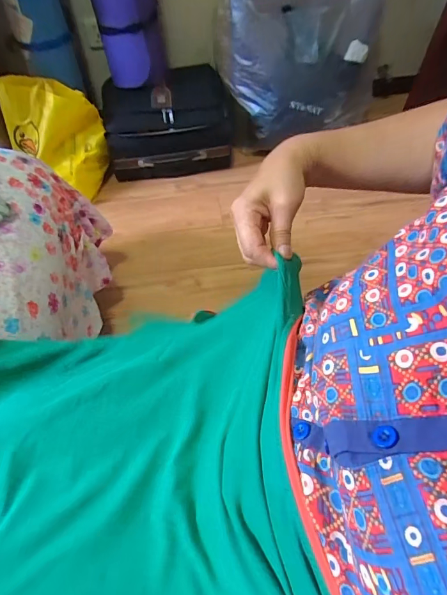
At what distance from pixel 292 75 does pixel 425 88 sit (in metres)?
0.440

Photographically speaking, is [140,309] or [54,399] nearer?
[54,399]

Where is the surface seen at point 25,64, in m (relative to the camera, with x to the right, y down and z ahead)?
(-0.657, -0.772, 1.222)

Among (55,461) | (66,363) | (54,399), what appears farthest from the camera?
(66,363)

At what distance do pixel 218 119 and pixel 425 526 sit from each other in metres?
1.326

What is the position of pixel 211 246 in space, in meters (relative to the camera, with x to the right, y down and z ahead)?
(-0.044, -0.166, 1.239)

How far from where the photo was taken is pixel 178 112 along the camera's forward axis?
4.198 feet

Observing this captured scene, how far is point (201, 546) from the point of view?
0.341 m

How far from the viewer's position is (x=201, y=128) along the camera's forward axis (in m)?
1.307

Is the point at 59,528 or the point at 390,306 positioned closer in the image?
the point at 390,306

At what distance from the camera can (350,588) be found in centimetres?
22.3

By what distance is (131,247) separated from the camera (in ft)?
4.135

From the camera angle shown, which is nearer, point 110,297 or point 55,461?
point 55,461

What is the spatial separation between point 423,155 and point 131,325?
85.7 cm

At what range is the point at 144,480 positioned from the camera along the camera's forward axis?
1.244 ft

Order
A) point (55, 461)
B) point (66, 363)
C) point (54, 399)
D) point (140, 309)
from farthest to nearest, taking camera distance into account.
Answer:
point (140, 309), point (66, 363), point (54, 399), point (55, 461)

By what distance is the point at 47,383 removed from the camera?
1.517 feet

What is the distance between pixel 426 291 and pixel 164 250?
103.1cm

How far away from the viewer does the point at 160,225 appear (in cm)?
130.0

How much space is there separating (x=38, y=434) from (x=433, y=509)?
37.9 centimetres

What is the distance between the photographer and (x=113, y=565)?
0.338 metres

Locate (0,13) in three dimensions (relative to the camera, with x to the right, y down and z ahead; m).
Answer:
(-0.651, -0.827, 1.071)

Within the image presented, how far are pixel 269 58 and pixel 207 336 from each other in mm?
1206
